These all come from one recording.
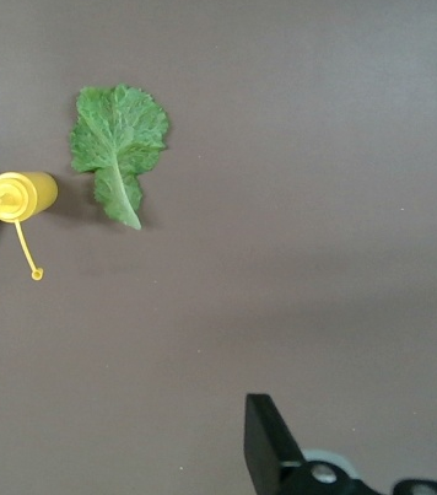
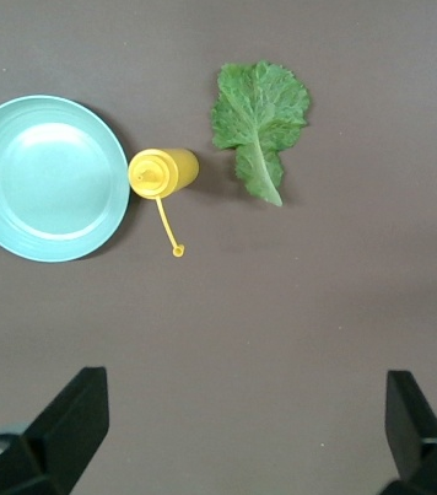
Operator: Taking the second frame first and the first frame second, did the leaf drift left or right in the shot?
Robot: Left
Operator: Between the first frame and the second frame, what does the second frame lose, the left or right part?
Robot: Right
